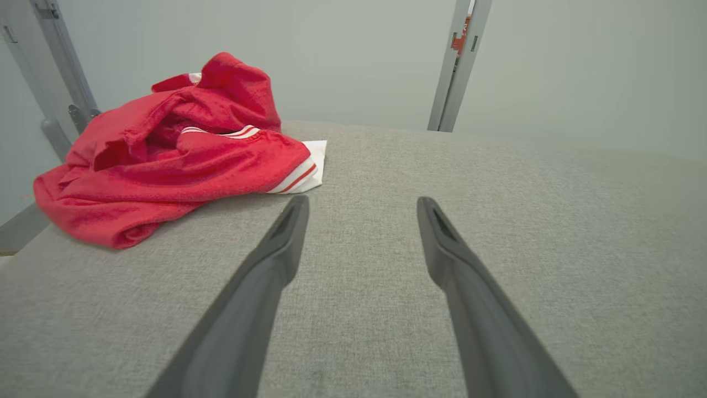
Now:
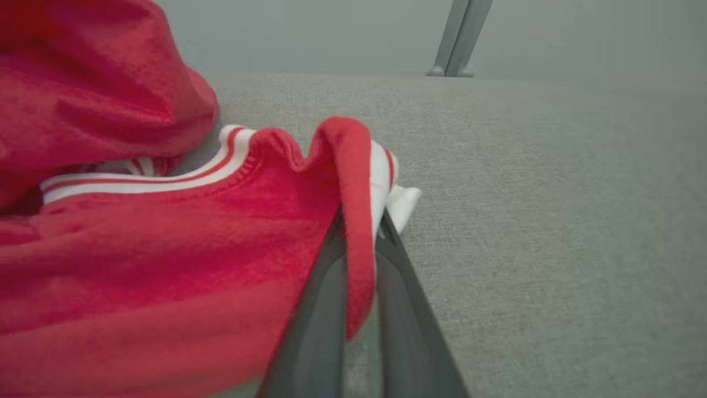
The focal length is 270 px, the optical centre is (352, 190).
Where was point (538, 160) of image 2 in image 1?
[448, 157]
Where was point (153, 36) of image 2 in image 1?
[265, 87]
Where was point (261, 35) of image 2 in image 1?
[303, 105]
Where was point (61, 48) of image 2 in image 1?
[232, 88]
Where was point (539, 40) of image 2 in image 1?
[505, 111]
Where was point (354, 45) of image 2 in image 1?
[366, 113]
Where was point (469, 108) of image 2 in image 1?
[417, 136]
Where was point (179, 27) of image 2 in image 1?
hidden
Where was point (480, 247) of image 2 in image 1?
[398, 183]
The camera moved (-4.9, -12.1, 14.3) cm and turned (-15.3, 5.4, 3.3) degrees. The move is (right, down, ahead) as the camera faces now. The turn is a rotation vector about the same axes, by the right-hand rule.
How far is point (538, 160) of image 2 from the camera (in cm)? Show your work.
Match in image 1: (448, 157)
Lens distortion: small
Corrected for the turn = (448, 157) rotated by (15.3, -5.4, -3.3) degrees = (422, 76)
Parallax in x = 422 - 538 = -116 px
Pixels from centre = 422 - 352 = 70 px
Depth = (focal length * move right - pixels from centre * move ahead) / parallax = (270 * (-4.9) - 70 * 14.3) / (-116) = (-1323 - 1001) / (-116) = -2324 / (-116) = 20.0 cm
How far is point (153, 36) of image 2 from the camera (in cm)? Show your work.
Match in image 1: (265, 87)
Lens distortion: too large to triangulate
Depth ≈ 10.8 cm
